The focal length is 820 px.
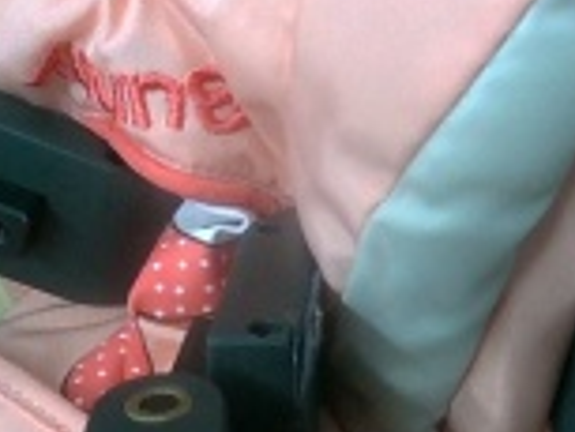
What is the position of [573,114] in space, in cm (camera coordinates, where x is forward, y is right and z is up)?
(6.7, 2.4, 0.8)

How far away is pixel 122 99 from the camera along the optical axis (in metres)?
0.095

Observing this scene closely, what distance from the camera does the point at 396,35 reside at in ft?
0.233

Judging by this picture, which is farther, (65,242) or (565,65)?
(65,242)

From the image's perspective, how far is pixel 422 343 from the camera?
8.1cm

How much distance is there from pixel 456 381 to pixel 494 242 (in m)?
0.019

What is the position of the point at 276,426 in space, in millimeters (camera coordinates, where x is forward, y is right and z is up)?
(72, -1, -19)

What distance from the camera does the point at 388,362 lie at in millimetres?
84

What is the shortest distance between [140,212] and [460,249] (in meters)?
0.037

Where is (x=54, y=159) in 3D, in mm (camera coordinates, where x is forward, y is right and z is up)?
(90, -25, 6)

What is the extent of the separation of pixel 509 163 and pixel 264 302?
0.026 meters

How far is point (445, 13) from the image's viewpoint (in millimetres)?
68

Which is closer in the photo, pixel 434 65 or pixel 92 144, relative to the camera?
pixel 434 65

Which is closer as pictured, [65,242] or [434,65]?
[434,65]

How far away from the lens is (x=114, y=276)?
0.095 metres

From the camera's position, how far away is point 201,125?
94 mm

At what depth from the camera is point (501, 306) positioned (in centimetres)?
8.3

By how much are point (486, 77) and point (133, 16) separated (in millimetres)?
45

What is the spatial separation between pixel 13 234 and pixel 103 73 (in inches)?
0.82

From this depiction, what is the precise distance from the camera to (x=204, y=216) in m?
0.095
